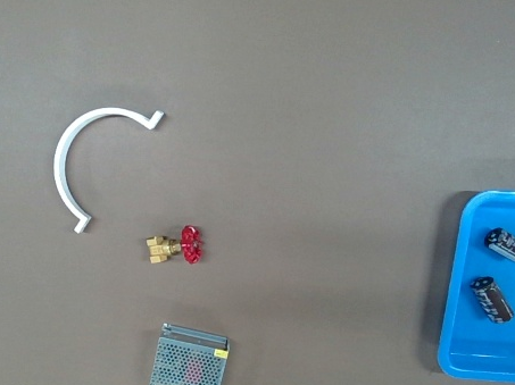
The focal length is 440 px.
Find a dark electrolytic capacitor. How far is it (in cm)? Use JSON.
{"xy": [484, 287], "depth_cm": 58.9}
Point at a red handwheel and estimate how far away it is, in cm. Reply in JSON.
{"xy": [191, 245], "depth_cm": 58.2}
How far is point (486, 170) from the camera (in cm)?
58.7
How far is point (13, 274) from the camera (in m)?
0.643
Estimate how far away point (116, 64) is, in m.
0.581
